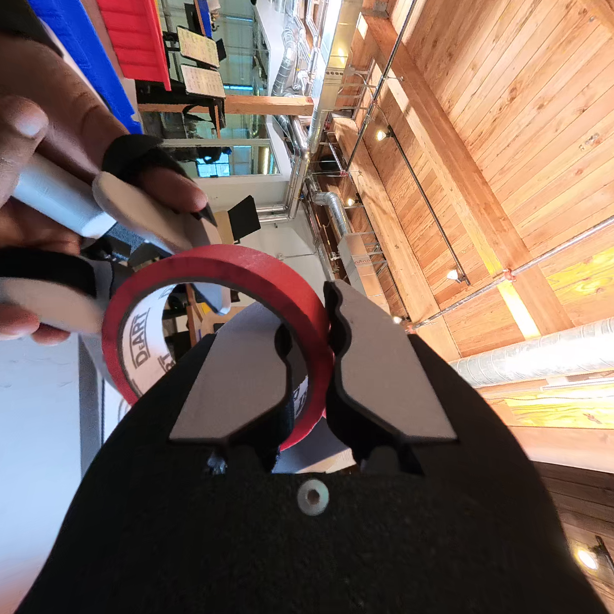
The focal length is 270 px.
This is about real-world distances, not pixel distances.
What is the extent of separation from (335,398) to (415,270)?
3.837 metres

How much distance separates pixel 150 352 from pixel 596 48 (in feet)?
9.946

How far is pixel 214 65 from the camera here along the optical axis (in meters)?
2.433

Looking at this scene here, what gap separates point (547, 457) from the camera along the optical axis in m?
1.741

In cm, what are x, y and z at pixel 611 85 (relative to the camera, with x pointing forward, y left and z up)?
(168.0, -194.3, 141.0)

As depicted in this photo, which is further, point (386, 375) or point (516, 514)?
point (386, 375)

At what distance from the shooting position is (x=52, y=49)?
0.142m

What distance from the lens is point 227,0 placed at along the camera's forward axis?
4909 mm

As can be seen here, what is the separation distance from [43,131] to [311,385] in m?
0.158

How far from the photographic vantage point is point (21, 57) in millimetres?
130

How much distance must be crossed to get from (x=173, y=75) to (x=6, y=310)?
16.152 feet

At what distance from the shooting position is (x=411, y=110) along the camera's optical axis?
281.0cm

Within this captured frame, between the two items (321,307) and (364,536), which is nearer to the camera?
(364,536)

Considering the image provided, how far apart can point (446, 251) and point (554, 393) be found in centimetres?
184.1

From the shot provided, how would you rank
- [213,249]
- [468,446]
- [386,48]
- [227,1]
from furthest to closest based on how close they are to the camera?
[227,1] > [386,48] > [213,249] > [468,446]

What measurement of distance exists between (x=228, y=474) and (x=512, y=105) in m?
3.299

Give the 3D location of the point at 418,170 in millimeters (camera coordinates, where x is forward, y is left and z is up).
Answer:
(3384, -1406, 1718)

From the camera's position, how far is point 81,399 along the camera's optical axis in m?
0.351

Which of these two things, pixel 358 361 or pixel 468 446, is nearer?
pixel 468 446

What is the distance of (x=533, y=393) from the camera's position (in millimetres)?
1965

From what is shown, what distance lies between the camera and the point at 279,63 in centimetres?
485.3

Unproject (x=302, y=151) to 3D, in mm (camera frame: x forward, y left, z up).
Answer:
(4298, 61, 2464)

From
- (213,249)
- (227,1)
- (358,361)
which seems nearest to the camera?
(358,361)
